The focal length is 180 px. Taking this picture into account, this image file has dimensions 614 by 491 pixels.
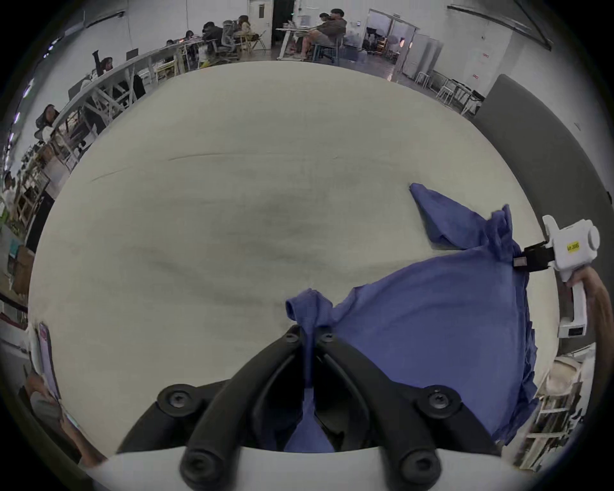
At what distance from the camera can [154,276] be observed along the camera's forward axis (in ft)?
0.517

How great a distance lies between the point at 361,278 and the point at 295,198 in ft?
0.402

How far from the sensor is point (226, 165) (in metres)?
0.234

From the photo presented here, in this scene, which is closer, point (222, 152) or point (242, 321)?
point (242, 321)

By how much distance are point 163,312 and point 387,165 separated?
14.85 inches

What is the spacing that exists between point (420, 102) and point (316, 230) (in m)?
0.883

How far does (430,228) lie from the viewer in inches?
8.76

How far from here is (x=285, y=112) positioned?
1.042 ft

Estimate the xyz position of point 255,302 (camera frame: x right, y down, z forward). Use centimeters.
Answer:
(-4.9, 5.3, 16.3)

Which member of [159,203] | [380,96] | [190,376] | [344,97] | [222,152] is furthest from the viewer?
[380,96]

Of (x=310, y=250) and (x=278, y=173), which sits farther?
(x=278, y=173)

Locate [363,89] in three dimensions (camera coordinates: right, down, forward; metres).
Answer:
(0.203, -0.564, 0.473)

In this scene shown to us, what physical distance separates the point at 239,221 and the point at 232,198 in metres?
0.038

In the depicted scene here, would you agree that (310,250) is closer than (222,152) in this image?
Yes

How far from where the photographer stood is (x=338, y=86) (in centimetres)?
44.8

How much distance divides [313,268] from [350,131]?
290mm

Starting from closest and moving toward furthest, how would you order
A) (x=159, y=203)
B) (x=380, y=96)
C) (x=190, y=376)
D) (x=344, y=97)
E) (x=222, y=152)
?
(x=190, y=376) → (x=159, y=203) → (x=222, y=152) → (x=344, y=97) → (x=380, y=96)

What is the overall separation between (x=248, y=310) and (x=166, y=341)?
0.328 ft

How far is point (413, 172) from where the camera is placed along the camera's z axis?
0.277m

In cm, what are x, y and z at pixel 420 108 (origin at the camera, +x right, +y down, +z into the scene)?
(45.8, -55.8, 49.9)

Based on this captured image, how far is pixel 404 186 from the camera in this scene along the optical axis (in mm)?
256

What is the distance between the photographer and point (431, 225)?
222 millimetres

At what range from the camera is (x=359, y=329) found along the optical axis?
154mm
